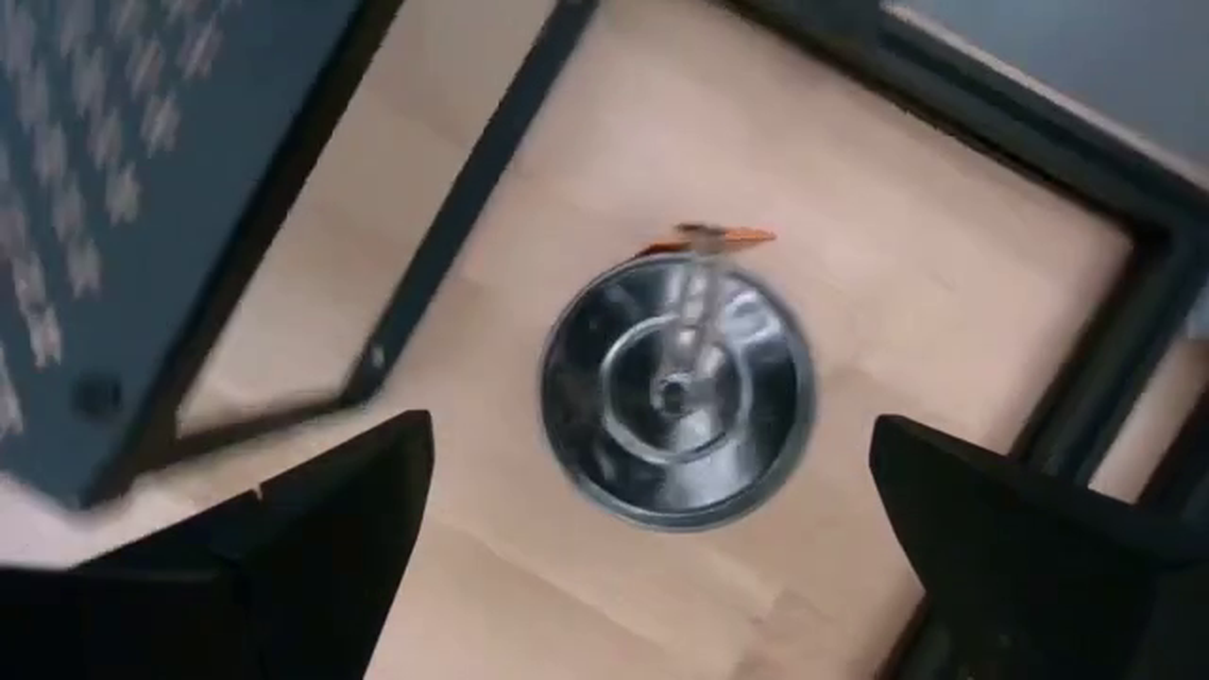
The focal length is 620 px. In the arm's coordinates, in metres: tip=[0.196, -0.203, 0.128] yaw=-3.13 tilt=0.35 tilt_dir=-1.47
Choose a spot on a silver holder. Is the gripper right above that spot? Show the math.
Silver holder: at (677, 393)
Spot straight below the gripper: (648, 404)
Gap right in the picture ≈ 0.008 m
Gap up in the picture ≈ 0.003 m
Picture right, in the arm's axes = (cos(yaw), sin(yaw)) = (cos(-3.13), sin(-3.13)) = (-1.000, -0.012)
Picture up, in the arm's axes = (-sin(yaw), cos(yaw)) = (0.012, -1.000)
Move = gap right × picture right + gap up × picture up = 0.008 × (-1.000, -0.012) + 0.003 × (0.012, -1.000) = (-0.008, -0.003) m
Goal = tip + move = (0.196, -0.203) + (-0.008, -0.003) = (0.188, -0.206) m
Length of the move = √((-0.008)² + (-0.003)²) = 0.009 m
Lined up (within 0.02 m)? 0.009 < 0.02, so yes
